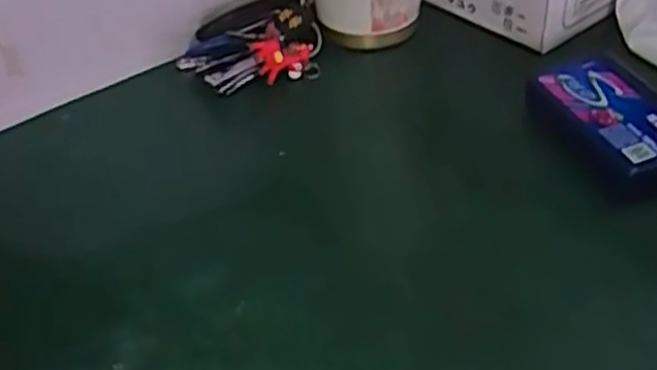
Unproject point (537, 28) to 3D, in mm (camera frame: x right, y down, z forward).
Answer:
(126, -95, 476)

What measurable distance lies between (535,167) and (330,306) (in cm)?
13.1

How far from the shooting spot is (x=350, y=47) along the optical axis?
1.619 feet

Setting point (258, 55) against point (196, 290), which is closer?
point (196, 290)

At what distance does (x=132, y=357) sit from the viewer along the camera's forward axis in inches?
12.65

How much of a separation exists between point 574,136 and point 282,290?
0.17 meters

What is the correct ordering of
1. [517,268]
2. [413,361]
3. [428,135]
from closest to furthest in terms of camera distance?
[413,361] → [517,268] → [428,135]

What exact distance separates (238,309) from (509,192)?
0.479ft

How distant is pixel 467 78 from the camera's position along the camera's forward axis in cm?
52.3

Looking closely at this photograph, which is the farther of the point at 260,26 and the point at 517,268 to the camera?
the point at 260,26

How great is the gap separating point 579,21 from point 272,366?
305 millimetres

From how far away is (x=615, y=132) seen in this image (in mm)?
389

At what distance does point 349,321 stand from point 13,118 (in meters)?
0.24

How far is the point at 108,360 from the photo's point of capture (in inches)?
12.63

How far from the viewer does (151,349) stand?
12.75 inches

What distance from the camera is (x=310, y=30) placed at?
1.567 ft

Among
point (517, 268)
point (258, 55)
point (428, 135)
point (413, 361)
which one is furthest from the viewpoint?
point (428, 135)

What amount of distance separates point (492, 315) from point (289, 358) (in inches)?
3.52

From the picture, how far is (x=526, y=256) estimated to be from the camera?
362mm

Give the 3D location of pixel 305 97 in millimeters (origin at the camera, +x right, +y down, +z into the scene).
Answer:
(-14, -54, 480)

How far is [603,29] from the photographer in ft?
1.64

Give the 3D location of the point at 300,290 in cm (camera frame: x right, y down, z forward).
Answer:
(-1.2, 4.6, 33.7)

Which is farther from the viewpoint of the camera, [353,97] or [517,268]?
[353,97]
